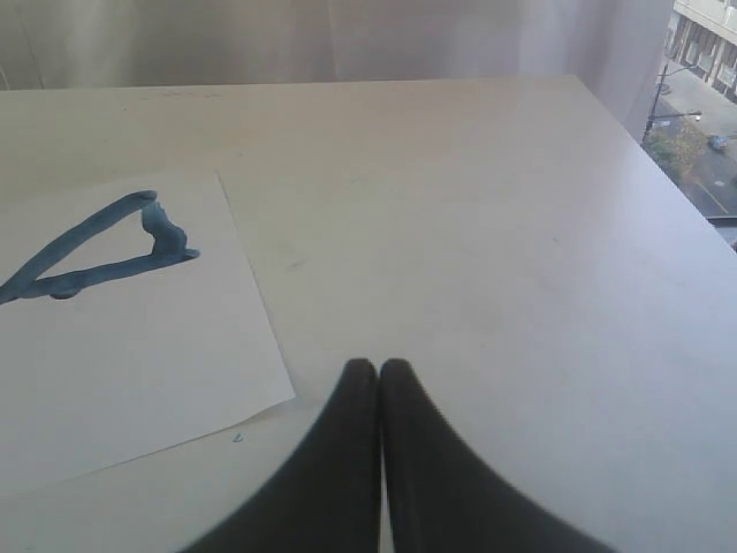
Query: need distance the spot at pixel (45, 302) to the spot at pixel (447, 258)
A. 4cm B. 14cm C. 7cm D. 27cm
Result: D
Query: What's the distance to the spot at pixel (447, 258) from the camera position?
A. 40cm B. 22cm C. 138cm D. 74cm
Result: A
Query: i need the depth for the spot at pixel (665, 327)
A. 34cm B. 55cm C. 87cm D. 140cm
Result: A
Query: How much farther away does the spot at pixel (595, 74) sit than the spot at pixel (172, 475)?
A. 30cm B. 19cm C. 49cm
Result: C
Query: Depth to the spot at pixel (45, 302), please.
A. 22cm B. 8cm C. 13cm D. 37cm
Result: D
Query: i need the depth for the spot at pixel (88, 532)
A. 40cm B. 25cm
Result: B
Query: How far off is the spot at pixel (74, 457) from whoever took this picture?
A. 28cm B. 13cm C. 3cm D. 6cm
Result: A
